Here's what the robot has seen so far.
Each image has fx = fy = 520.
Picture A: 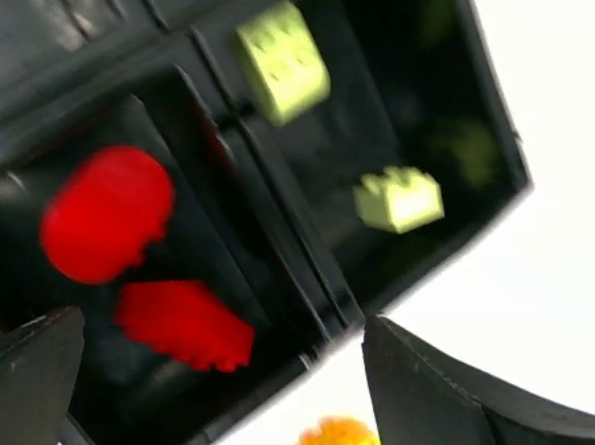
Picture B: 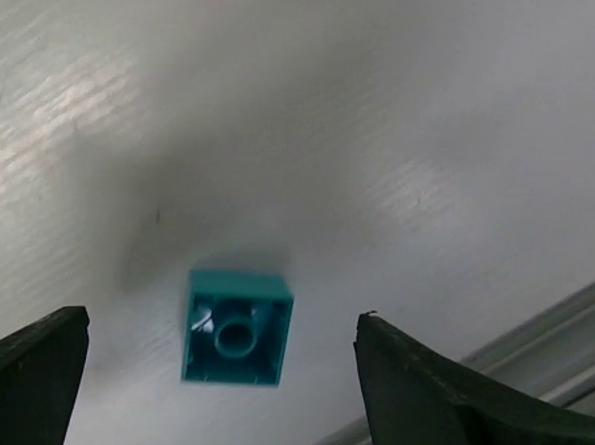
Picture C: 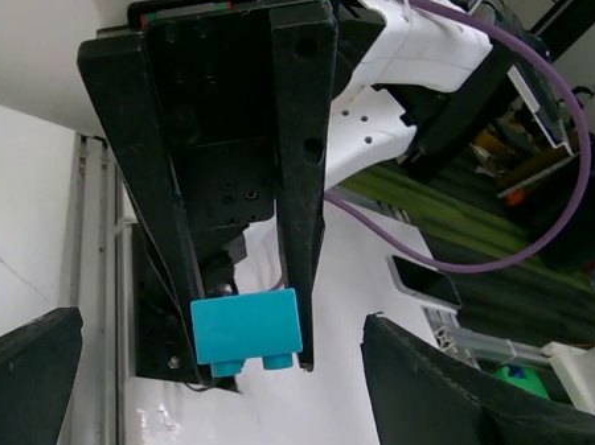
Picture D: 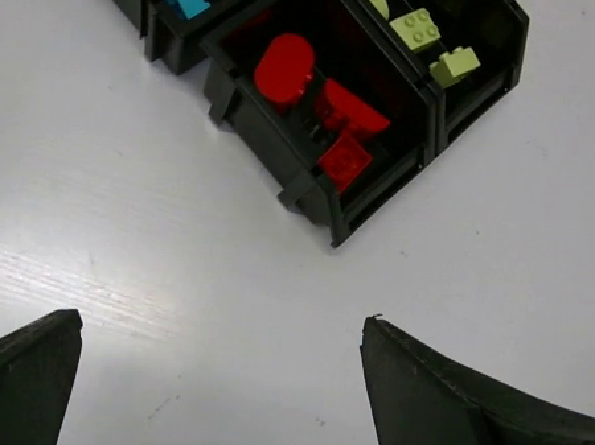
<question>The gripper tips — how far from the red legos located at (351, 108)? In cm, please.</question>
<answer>32.6 cm</answer>
